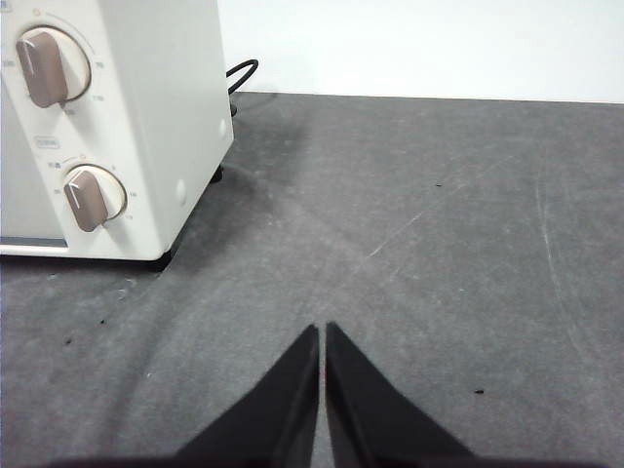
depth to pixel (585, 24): 0.601 m.
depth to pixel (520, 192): 0.429 m.
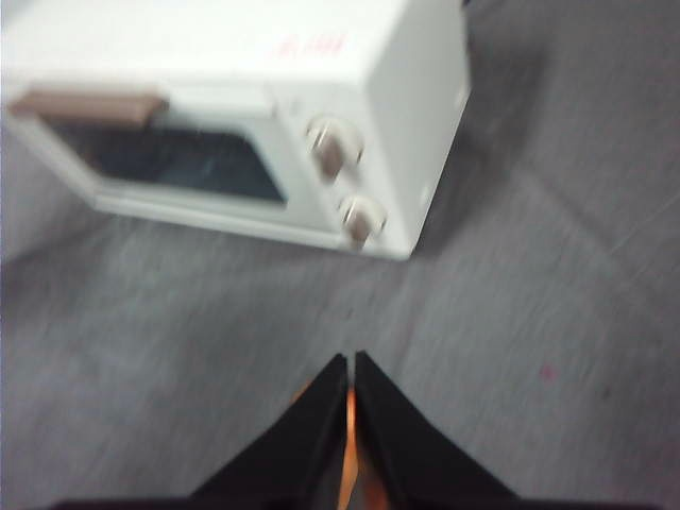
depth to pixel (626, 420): 0.309 m.
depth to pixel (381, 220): 0.350 m.
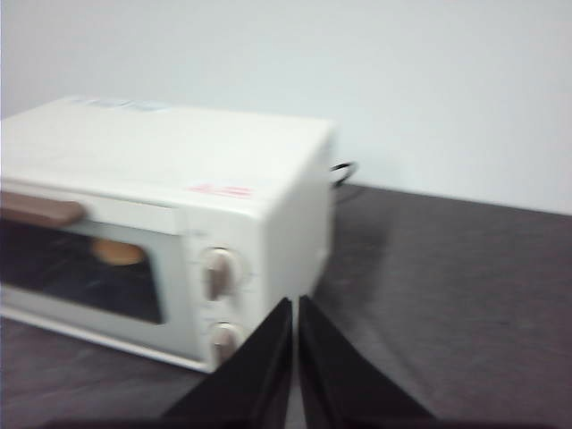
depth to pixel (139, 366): 0.409 m.
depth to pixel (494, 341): 0.432 m.
